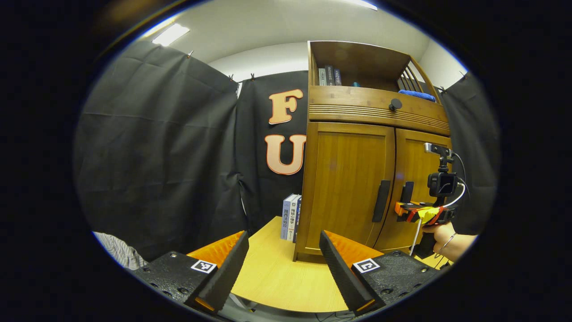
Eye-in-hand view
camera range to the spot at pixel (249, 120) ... 115 cm
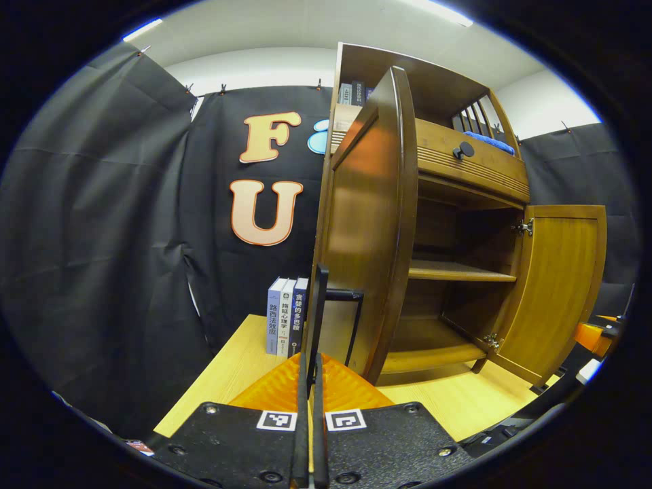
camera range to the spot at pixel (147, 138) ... 55 cm
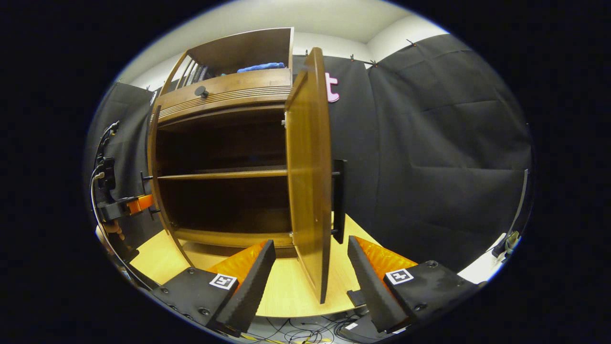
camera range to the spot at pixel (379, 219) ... 104 cm
